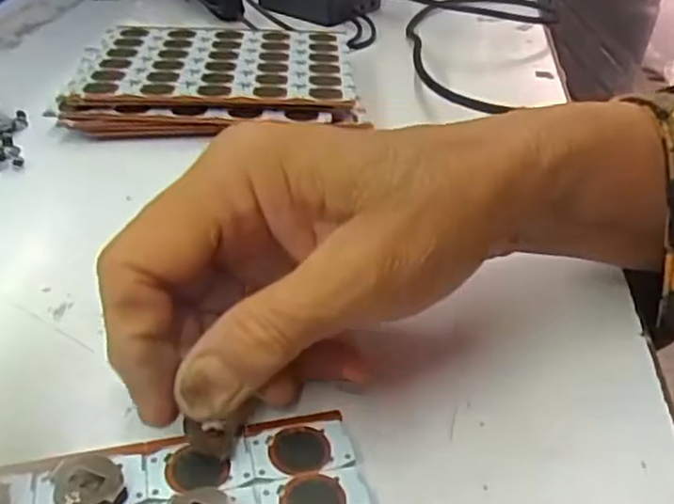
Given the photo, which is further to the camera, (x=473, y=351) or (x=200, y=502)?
(x=473, y=351)

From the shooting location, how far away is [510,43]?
527 mm

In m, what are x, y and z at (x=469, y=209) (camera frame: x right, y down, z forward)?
(0.037, -0.012, 0.199)

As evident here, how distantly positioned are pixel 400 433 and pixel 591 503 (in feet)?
0.19

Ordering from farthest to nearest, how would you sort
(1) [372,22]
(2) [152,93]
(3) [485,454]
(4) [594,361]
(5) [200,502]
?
(1) [372,22], (2) [152,93], (4) [594,361], (3) [485,454], (5) [200,502]

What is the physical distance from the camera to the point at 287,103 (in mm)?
374

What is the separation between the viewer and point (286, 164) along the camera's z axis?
7.65 inches

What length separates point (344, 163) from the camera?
0.641 feet

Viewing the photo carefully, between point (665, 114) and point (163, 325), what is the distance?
0.583ft

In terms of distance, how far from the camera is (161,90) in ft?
1.24

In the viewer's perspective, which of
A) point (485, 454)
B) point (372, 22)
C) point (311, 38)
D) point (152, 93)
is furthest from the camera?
point (372, 22)

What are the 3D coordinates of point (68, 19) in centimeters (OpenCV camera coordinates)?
(-20.3, -17.6, 53.3)

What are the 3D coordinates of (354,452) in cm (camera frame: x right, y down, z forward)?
(0.5, 6.1, 21.3)

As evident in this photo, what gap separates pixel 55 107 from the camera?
37.2 cm

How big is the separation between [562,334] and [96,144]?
0.25m

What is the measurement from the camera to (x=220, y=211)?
0.19 m

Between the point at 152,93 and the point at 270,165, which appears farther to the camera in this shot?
the point at 152,93

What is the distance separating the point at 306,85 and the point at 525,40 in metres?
0.22

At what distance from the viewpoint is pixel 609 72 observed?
2.03 meters

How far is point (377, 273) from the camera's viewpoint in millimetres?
190

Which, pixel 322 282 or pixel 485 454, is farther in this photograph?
pixel 485 454

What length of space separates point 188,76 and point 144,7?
18.8cm

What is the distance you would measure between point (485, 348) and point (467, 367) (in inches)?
0.56
